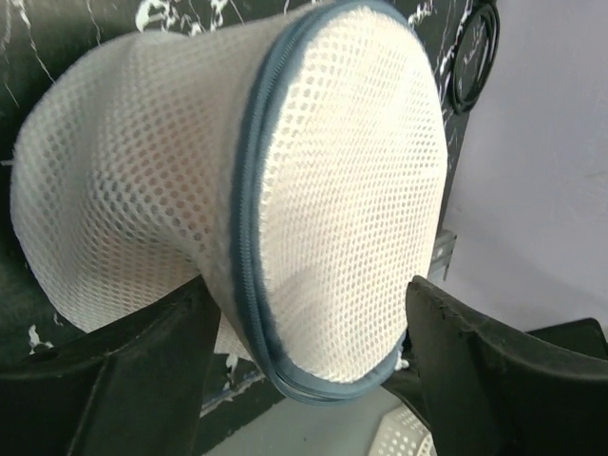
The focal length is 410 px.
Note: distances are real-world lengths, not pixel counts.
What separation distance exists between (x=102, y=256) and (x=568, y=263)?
667 mm

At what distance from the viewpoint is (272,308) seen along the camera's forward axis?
0.424 feet

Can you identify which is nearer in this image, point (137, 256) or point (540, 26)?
point (137, 256)

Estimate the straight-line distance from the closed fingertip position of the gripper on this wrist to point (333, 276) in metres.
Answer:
0.012

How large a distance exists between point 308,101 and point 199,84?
37 millimetres

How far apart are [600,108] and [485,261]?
0.933 feet

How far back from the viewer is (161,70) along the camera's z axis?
5.61 inches

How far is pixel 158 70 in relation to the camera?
143mm

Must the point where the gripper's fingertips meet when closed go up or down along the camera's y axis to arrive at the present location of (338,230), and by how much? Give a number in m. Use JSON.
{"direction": "up", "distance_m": 0.018}

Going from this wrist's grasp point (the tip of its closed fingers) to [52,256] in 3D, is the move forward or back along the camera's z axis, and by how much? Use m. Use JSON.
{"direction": "forward", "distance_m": 0.020}

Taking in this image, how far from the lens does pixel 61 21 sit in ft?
0.611

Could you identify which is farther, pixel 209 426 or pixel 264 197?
pixel 209 426

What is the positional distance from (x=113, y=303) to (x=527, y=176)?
0.640 metres

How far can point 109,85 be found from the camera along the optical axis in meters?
0.154

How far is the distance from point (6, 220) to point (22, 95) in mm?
57

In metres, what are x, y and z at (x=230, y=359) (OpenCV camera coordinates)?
(-0.063, 0.113, 0.352)

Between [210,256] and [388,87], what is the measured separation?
97mm

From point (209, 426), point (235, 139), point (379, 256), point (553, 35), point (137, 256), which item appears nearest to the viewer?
point (235, 139)

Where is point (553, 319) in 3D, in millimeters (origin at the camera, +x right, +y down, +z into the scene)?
(401, 147, 638)

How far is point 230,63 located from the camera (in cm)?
13.0

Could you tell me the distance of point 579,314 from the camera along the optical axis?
0.612 meters

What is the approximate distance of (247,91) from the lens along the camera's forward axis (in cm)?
11.5

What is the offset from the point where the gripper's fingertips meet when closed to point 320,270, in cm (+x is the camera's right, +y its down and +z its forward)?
(0.3, -0.4, 0.0)

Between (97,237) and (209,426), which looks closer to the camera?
(97,237)

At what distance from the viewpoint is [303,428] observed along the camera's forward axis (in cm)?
49.8

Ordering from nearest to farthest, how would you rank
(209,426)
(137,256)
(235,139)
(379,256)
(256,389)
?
(235,139)
(137,256)
(379,256)
(209,426)
(256,389)

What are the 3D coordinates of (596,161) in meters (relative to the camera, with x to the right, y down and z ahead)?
(0.420, -0.096, 0.569)
